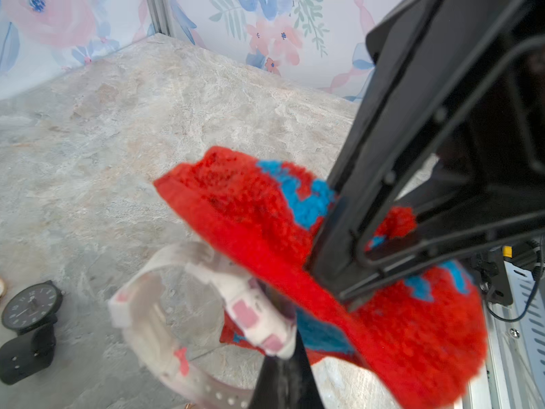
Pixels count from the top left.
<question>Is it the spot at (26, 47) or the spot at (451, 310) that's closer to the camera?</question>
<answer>spot at (451, 310)</answer>
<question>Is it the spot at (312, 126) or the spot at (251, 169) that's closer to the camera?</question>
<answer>spot at (251, 169)</answer>
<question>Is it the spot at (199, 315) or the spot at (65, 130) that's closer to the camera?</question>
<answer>spot at (199, 315)</answer>
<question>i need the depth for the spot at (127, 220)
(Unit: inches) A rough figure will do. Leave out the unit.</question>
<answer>12</answer>
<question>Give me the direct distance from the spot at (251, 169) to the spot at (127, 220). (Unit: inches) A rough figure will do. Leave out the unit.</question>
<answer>11</answer>
